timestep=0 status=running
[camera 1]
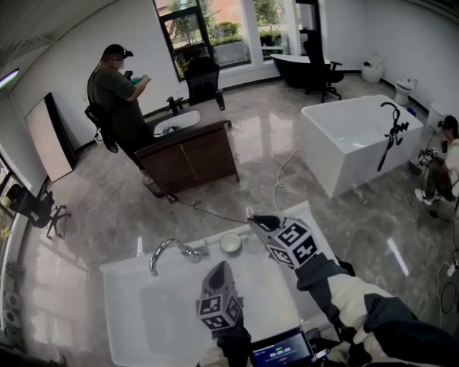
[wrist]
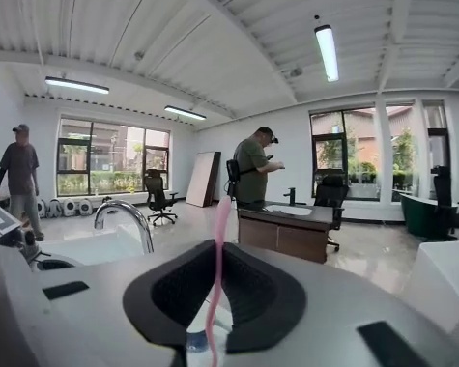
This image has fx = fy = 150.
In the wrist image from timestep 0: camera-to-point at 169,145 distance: 14 feet
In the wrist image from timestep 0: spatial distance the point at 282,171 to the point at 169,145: 11 feet
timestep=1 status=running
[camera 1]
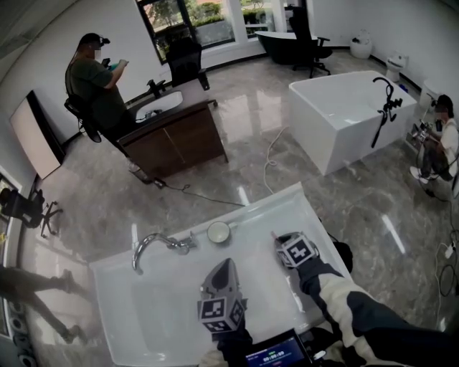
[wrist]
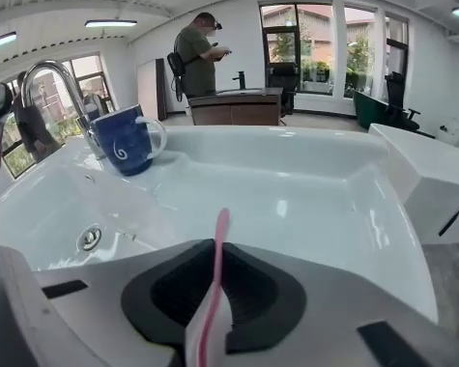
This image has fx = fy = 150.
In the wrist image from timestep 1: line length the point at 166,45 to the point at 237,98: 11 feet
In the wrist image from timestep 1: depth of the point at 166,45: 8 feet
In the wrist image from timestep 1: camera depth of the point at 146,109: 11 feet
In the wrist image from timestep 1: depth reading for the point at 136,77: 11 feet
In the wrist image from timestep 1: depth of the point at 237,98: 3 feet
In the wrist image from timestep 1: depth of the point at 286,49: 7 feet
